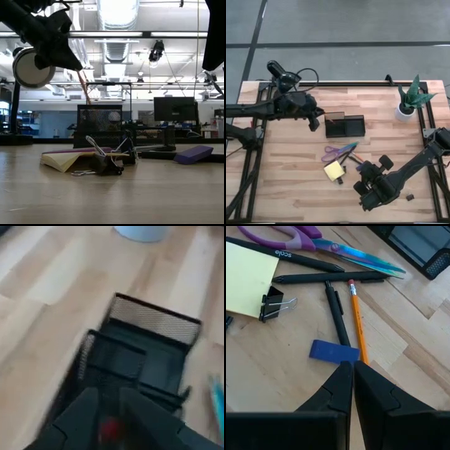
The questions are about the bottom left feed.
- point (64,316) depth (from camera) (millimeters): 371
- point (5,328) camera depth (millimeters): 345
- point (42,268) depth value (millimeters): 415
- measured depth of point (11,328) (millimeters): 346
